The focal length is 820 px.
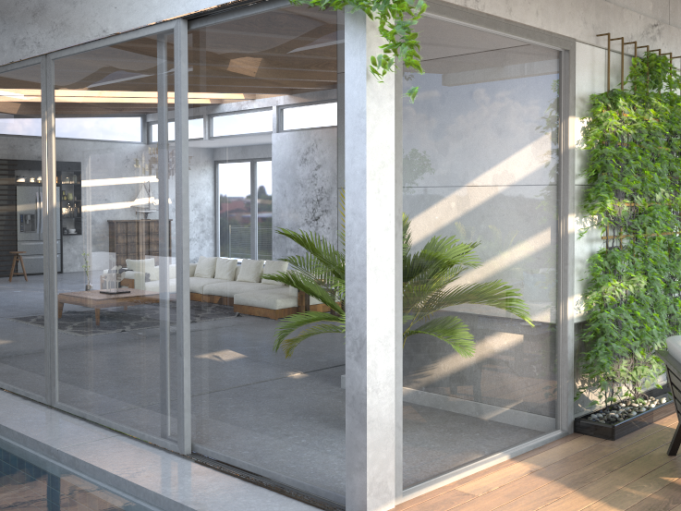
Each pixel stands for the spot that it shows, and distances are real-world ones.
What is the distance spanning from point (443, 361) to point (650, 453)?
1572mm

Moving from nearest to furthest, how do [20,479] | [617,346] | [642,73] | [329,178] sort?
[329,178] < [20,479] < [617,346] < [642,73]

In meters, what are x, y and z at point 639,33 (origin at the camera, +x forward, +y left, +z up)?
(5.95, -2.24, 1.66)

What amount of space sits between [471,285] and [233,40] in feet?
6.60

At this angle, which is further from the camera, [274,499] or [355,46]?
[274,499]

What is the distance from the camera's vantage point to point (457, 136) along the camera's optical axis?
180 inches

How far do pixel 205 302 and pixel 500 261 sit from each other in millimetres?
1840

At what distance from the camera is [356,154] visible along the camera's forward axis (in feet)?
13.2

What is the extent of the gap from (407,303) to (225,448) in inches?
62.6

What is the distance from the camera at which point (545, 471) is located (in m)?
4.74

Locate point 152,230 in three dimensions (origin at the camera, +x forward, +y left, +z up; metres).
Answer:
(5.42, 1.22, 0.16)

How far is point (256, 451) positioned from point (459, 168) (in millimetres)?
2027

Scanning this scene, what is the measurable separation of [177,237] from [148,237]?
0.36 metres

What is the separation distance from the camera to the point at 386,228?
4108 millimetres

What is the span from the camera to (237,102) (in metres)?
4.86

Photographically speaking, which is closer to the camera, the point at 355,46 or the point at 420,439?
the point at 355,46

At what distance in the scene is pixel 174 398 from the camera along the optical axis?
532 cm

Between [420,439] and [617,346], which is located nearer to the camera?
[420,439]

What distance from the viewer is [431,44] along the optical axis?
4.38 meters

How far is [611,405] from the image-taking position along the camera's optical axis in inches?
220

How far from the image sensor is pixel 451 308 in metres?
4.59

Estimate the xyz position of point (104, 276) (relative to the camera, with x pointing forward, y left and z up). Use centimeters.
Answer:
(589, 165, -15)

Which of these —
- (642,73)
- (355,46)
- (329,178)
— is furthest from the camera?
(642,73)
